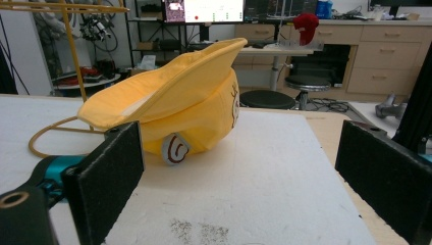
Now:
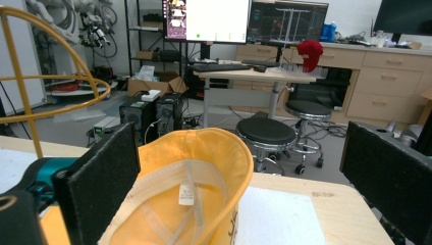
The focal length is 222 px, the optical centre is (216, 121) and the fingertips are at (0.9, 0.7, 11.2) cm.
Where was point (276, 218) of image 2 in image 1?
[273, 125]
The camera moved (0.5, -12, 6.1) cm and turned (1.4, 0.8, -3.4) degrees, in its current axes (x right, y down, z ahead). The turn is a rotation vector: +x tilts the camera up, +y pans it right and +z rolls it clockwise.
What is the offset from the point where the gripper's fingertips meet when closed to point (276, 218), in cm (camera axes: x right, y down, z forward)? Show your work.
Same point in image 1: (273, 125)
Lens distortion: small
With the camera's turn undone = (273, 125) rotated by (-1.4, -0.8, 3.4) degrees = (269, 134)
Disparity in y = 134 − 218 = -84 px
Pixels from centre = 134 − 121 = 13 px
Depth = (focal length × move down − pixels from centre × move ahead) / disparity = (222 × (-12) − 13 × 6.1) / (-84) = (-2664 − 79.3) / (-84) = -2743.3 / (-84) = 32.7 cm
Right of the camera = (x − centre x) × depth / focal length = (276 − 216) × 32.7 / 222 = 8.8 cm
Down from the camera = (y − centre y) × depth / focal length = (218 − 121) × 32.7 / 222 = 14.3 cm
Offset = (right, down, depth) − fingertips = (8.8, 14.3, 32.7) − (0.9, 0.7, 11.2) = (7.9, 13.6, 21.5) cm
If I closed now, would that point be between the fingertips? no
